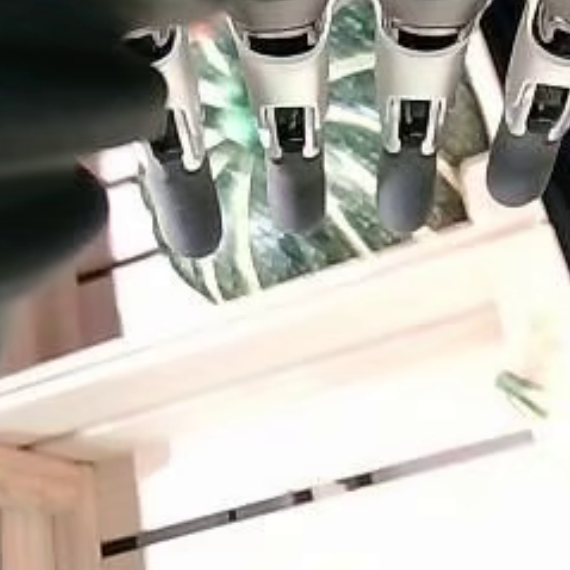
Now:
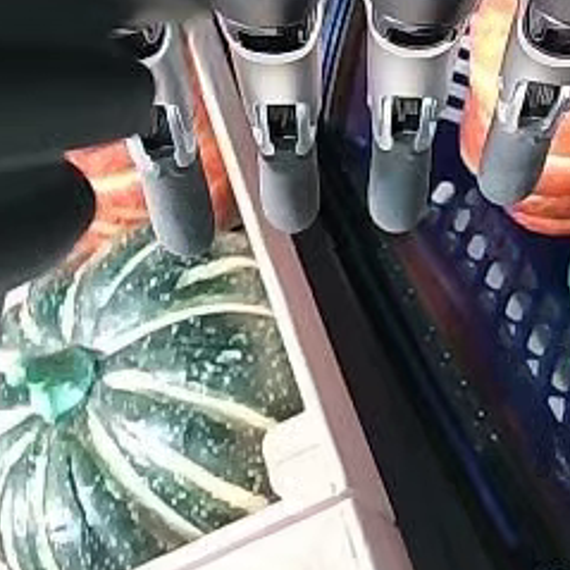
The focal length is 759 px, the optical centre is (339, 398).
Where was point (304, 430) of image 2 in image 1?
hidden
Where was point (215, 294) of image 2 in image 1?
hidden
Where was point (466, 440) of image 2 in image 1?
out of view
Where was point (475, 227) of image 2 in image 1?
out of view
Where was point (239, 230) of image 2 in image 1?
out of view
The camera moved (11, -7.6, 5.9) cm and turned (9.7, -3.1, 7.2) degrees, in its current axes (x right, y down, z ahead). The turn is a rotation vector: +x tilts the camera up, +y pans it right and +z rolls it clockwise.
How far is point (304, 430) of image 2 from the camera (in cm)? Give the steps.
Same point in image 1: hidden, so can't triangulate
Depth by eye ≈ 34.6 cm
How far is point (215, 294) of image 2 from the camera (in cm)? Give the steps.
Same point in image 1: hidden, so can't triangulate
Depth by eye ≈ 40.5 cm
